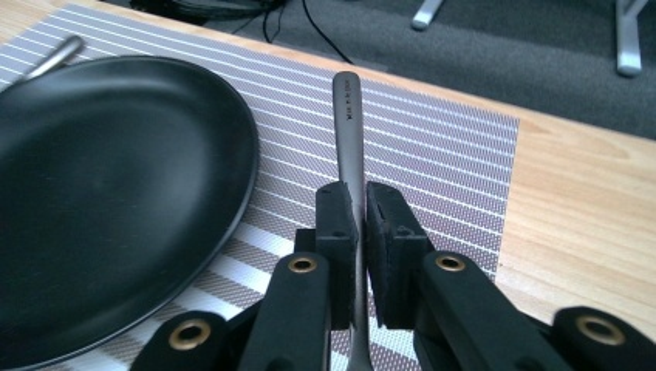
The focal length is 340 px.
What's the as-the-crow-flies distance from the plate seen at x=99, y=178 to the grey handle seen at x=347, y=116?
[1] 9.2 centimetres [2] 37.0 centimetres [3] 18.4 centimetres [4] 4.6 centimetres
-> [3] 18.4 centimetres
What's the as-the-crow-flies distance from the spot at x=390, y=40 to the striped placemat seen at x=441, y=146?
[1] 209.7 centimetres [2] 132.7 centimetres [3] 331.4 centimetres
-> [2] 132.7 centimetres
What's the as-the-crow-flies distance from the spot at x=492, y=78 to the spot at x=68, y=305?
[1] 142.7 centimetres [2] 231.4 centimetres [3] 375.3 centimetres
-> [1] 142.7 centimetres
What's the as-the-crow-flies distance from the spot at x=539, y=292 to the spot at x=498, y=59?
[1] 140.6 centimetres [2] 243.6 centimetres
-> [1] 140.6 centimetres
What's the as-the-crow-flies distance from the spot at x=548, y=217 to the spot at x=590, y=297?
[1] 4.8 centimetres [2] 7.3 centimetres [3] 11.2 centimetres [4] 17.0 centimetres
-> [1] 4.8 centimetres
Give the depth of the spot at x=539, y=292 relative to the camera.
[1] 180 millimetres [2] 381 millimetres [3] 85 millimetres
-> [1] 180 millimetres
